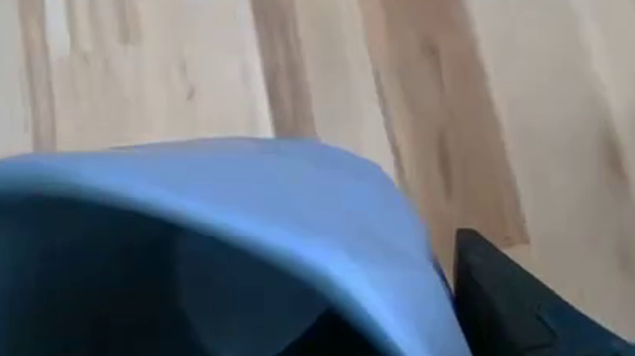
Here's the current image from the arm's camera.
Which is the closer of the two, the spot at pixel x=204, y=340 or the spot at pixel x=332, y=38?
The spot at pixel x=204, y=340.

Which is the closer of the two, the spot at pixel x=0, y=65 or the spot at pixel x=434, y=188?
The spot at pixel x=434, y=188.

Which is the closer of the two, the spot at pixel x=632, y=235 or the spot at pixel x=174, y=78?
The spot at pixel x=632, y=235.

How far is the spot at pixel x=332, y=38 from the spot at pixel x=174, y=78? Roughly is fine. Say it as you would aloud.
Seven centimetres.

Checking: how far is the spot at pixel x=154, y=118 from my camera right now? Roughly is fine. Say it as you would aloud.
Twenty-two centimetres.

